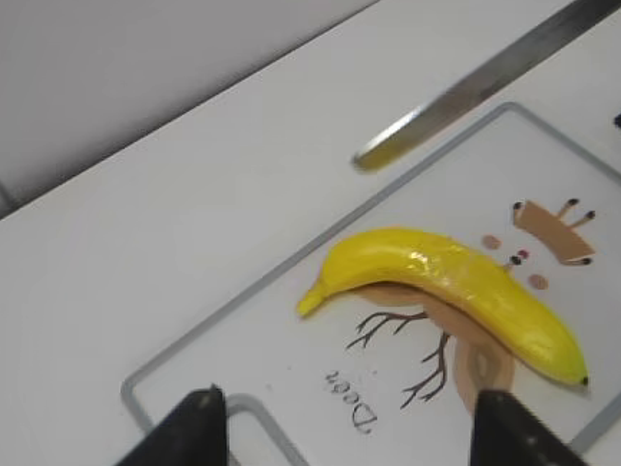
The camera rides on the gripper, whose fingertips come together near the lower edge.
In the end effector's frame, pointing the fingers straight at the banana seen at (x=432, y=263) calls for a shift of 5.9 centimeters right and 9.0 centimeters down.
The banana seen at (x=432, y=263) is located 34.3 centimeters from the end effector's fingertips.
